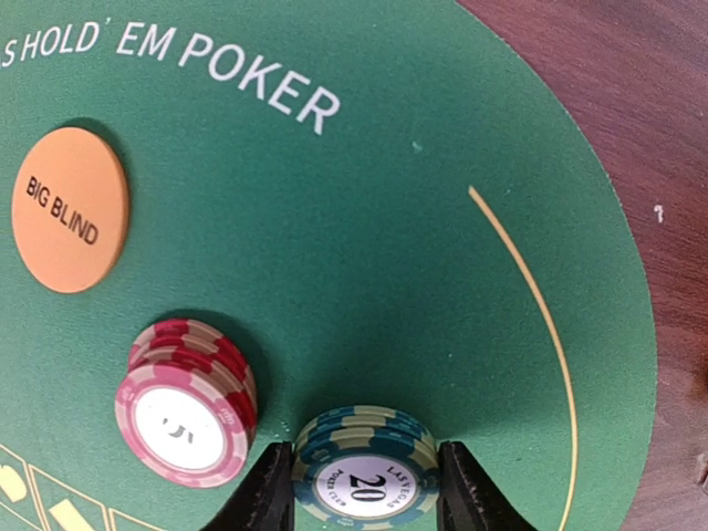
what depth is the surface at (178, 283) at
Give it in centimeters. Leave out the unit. 9.2
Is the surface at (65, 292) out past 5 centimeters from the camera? yes
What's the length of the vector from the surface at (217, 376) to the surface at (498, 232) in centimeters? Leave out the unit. 8.0
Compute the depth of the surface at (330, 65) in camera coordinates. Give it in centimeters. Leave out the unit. 8.6
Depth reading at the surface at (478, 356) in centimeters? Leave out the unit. 9.7
